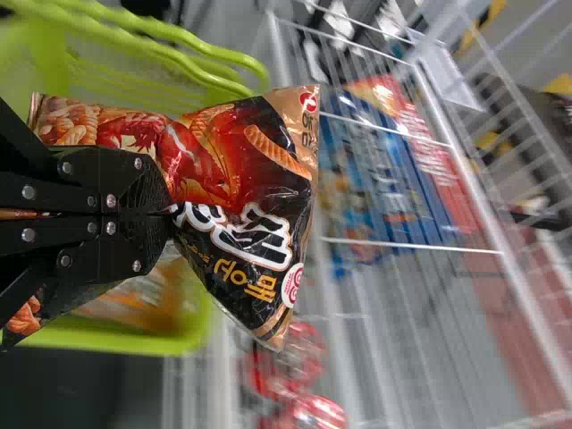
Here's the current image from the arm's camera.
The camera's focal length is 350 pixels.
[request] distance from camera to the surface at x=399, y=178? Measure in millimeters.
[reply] I'd say 462 millimeters.
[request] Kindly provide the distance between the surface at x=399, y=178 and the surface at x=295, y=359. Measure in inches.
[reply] My estimate is 13.2 inches.
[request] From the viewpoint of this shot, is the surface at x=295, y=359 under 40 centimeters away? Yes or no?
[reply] No
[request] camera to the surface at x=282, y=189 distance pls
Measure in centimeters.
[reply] It's roughly 18.1 centimeters from the lens.
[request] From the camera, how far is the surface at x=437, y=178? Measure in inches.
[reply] Looks like 18.2 inches.
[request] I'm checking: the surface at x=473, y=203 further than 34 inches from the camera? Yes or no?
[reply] No
